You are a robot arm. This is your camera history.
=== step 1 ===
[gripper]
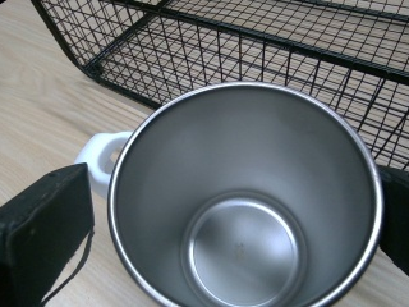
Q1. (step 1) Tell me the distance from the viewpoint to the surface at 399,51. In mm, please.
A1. approx. 244 millimeters

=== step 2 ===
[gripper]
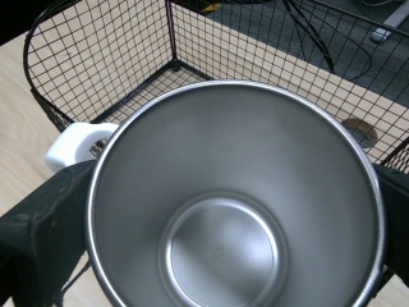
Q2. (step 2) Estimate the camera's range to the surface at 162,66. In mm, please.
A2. approx. 423 millimeters

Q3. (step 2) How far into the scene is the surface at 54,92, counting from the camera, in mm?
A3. approx. 408 millimeters

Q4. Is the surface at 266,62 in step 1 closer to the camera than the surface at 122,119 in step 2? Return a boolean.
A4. true

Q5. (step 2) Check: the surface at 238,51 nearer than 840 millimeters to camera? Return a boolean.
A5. true

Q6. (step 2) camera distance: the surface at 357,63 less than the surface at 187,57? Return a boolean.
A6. false

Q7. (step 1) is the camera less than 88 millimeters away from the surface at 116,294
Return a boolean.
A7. false

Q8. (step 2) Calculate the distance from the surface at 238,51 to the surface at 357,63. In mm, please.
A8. approx. 982 millimeters

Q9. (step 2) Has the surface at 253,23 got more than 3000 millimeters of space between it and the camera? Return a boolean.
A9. false

